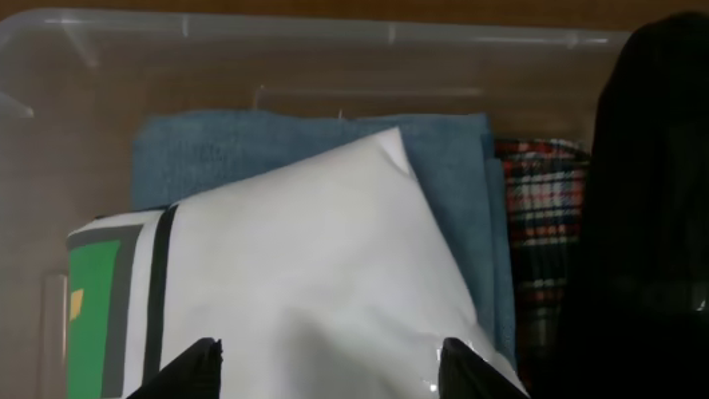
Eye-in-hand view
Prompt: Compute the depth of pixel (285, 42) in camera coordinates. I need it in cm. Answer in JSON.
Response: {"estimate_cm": 17.2}

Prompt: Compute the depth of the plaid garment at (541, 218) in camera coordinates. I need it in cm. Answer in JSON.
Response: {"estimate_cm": 24.2}

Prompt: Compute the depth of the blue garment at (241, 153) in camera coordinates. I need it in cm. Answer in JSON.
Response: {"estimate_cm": 17.4}

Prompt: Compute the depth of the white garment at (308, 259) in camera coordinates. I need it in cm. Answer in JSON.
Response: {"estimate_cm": 14.9}

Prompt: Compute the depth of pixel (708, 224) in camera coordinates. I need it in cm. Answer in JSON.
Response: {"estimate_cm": 17.9}

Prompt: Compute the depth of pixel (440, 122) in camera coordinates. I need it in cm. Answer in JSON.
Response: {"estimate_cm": 18.8}

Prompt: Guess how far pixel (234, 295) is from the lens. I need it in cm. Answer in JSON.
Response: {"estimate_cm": 14.5}

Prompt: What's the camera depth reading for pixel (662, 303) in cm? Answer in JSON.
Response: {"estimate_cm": 18.5}

